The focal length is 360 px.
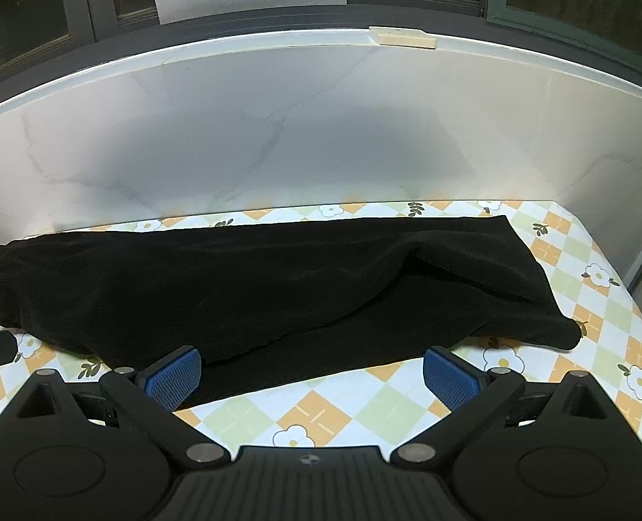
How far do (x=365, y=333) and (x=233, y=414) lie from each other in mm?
171

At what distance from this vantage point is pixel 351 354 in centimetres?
38.1

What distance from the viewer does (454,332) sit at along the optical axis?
1.285 feet

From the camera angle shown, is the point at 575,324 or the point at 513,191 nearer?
the point at 575,324

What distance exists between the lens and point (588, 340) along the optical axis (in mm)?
372

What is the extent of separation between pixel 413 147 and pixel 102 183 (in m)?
0.50

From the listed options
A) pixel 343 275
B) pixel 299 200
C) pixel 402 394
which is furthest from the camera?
pixel 299 200

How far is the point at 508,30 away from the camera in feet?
1.57

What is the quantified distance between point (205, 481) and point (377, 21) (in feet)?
1.96

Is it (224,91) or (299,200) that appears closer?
(224,91)

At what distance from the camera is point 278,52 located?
0.40 metres

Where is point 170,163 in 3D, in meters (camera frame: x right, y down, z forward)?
(-0.232, -0.151, 0.505)

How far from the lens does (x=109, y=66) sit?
1.360ft

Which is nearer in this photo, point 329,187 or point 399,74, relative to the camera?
point 399,74

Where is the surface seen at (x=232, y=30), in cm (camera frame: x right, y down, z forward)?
(-13.5, -35.6, 45.7)

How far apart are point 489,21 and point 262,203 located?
0.52m

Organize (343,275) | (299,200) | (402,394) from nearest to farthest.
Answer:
(402,394), (343,275), (299,200)

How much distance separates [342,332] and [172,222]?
356 mm

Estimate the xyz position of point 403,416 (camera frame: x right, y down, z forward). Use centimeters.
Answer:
(8.3, 15.6, 32.9)

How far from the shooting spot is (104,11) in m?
0.41

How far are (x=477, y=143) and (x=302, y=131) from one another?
27.6cm

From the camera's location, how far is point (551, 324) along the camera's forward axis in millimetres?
373

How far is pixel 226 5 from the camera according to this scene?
0.44m
